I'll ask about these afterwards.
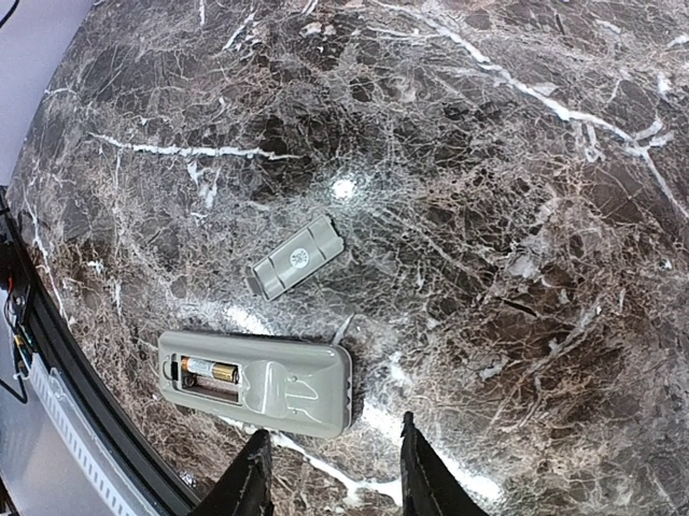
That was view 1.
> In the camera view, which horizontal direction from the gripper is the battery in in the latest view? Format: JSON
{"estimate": "left"}
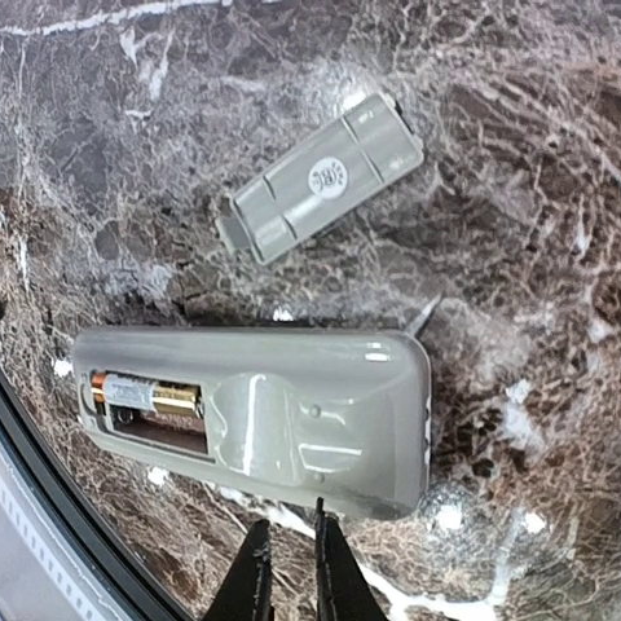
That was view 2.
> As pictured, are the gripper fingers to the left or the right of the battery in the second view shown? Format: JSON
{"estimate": "right"}
